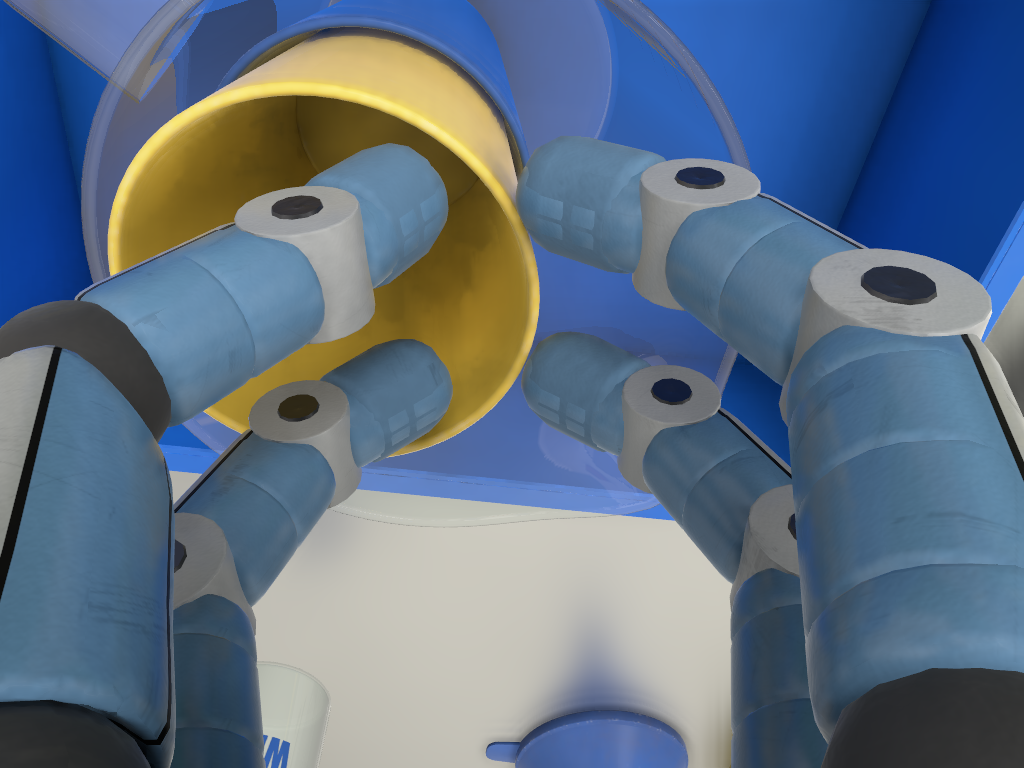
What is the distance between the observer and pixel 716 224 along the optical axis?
0.315ft

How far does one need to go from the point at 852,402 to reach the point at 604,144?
0.202 ft

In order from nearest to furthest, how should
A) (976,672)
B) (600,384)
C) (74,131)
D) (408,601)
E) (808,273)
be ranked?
(976,672) < (808,273) < (600,384) < (74,131) < (408,601)

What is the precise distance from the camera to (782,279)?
0.086 m

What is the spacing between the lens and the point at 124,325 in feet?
0.266

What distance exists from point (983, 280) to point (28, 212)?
0.941ft

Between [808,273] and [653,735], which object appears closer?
[808,273]

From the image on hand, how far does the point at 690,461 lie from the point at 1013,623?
7.0 centimetres

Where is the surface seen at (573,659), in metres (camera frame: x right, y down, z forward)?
(0.036, 0.162, 0.456)

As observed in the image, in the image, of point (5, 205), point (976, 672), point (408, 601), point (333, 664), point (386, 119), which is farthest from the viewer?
point (333, 664)

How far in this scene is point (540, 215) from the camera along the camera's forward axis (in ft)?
0.379

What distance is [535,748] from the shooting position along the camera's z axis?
49.4cm

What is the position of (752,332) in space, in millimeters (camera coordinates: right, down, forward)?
(28, -6, 90)

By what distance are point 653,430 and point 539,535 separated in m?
0.279

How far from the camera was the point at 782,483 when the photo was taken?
110 millimetres

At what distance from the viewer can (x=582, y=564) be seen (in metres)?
0.406

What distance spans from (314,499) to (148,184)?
0.061 m

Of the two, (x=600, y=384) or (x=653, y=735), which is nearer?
(x=600, y=384)

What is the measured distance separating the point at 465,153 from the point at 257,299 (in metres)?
0.045

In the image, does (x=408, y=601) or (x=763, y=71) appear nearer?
(x=763, y=71)

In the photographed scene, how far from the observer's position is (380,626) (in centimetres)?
43.8

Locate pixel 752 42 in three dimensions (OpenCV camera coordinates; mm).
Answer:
(78, -111, 251)

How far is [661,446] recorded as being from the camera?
12.1cm
